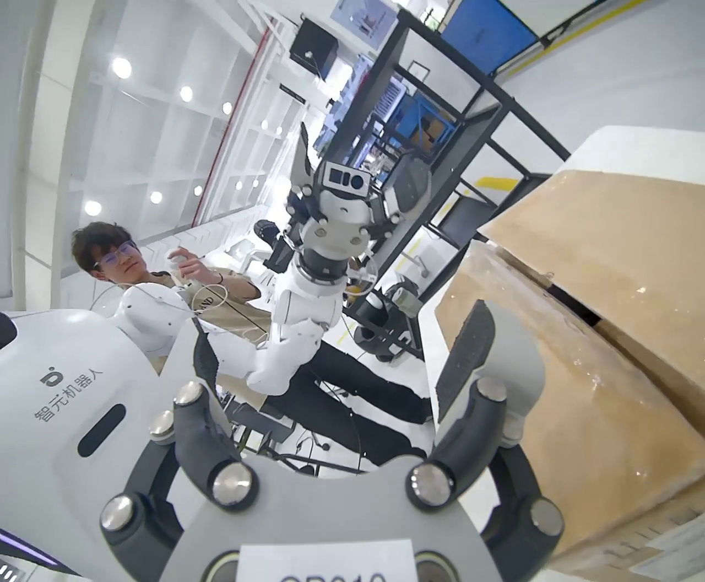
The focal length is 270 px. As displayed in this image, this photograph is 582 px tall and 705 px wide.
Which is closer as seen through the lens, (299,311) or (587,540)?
(587,540)

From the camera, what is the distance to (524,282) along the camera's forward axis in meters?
0.272

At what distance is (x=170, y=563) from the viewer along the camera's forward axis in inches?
1.80

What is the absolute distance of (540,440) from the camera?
182mm

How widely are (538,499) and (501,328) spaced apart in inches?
1.71

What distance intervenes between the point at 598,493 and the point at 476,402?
153mm

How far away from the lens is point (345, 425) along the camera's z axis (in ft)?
2.991

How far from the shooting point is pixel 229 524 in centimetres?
5.2

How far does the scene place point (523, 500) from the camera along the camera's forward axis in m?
0.063

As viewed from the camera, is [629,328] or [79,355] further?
[79,355]

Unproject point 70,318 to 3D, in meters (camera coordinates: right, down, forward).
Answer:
(-0.394, 0.046, 0.356)

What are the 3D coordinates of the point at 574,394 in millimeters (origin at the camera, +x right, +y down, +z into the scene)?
(158, 76, 179)

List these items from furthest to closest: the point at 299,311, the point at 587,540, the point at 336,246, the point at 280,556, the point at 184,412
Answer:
1. the point at 299,311
2. the point at 336,246
3. the point at 587,540
4. the point at 184,412
5. the point at 280,556

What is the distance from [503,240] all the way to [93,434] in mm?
523

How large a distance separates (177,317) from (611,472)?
59.6cm

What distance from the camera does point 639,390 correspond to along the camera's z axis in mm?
148

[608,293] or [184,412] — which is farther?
[608,293]

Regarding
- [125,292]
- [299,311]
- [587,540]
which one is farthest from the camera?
[125,292]

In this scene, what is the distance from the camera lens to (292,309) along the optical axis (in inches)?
14.34

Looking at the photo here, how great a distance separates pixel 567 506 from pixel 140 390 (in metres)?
0.465

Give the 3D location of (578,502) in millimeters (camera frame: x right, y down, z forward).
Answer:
(133, 125, 142)

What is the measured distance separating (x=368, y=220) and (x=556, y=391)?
211 mm

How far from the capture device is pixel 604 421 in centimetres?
15.5
